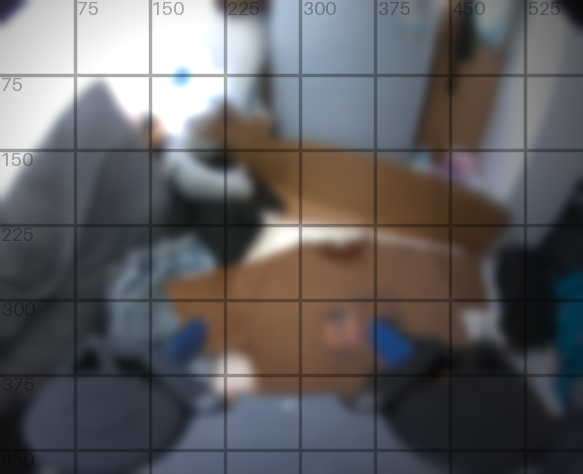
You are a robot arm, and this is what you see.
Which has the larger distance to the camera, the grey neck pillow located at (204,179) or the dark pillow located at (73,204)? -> The grey neck pillow.
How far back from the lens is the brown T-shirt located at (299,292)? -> 63.2 centimeters.
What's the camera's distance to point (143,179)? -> 58.1 centimeters.
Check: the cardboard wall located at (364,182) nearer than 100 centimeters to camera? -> Yes.
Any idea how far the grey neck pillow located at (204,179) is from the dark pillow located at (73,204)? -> 33.9 centimeters.
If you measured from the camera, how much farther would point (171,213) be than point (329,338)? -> 10.3 centimeters.
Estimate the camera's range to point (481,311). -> 57.9 centimeters.
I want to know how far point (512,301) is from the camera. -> 51.9 centimeters.
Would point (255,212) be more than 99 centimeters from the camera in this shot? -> No.
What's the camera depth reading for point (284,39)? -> 56.7 centimeters.
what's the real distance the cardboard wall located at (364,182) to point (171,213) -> 57.1 centimeters.
